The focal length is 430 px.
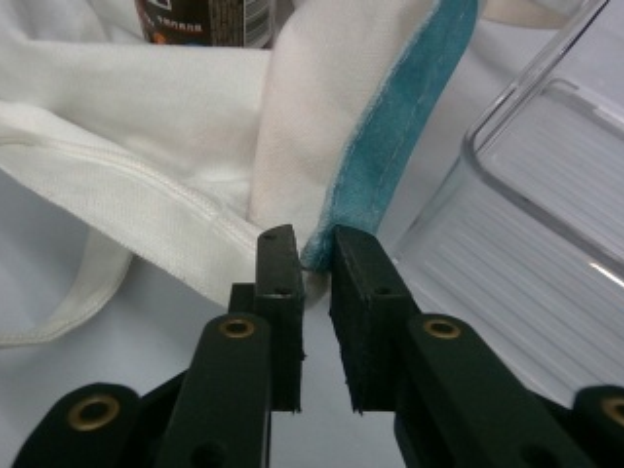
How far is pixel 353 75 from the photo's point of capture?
0.138m

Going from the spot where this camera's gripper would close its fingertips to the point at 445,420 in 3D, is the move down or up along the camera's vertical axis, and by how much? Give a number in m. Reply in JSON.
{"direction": "down", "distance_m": 0.018}

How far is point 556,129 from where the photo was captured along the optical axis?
212mm

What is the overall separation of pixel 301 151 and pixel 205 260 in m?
0.050

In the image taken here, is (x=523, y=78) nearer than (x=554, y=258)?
No

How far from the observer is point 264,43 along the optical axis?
19.6 centimetres

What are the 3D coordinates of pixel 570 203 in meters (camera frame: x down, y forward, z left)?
(-0.013, 0.193, -0.112)

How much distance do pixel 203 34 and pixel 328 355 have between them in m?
0.139

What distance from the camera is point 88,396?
0.056m

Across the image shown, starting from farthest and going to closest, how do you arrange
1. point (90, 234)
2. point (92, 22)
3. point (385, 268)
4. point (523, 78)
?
point (523, 78), point (92, 22), point (90, 234), point (385, 268)

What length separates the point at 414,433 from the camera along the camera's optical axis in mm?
69

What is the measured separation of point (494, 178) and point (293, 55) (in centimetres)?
10.7

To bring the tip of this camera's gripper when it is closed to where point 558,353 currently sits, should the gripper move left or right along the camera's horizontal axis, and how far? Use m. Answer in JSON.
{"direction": "right", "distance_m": 0.091}

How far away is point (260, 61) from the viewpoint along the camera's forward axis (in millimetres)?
157

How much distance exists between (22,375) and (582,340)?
20.2cm

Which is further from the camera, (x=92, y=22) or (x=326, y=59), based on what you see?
(x=92, y=22)

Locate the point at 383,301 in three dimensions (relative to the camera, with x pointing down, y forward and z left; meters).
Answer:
(0.012, 0.076, -0.012)

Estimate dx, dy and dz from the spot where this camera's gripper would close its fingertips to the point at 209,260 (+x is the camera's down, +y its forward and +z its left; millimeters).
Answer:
(1, 8, 29)

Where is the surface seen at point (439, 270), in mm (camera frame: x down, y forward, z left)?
(14, 171, -50)

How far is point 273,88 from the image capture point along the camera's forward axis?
0.145 m

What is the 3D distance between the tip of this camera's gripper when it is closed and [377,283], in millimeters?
35

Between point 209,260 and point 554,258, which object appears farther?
point 554,258

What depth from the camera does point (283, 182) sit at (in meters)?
0.138

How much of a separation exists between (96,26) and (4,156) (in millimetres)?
87

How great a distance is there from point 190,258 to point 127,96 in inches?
3.05

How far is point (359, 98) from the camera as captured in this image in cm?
13.8

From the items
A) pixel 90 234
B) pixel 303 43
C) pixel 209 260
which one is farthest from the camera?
pixel 90 234
